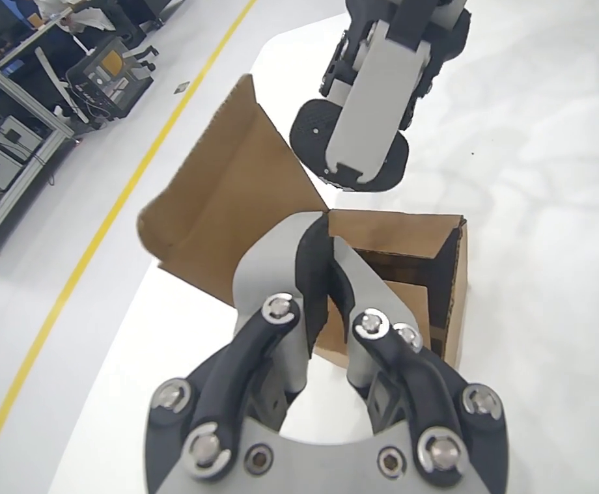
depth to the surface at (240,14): 2.705 metres
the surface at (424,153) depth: 0.286 metres
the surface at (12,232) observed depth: 2.356 metres
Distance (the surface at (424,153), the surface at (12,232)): 3.062 metres
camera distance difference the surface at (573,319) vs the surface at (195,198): 0.064 metres
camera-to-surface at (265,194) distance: 0.136 metres
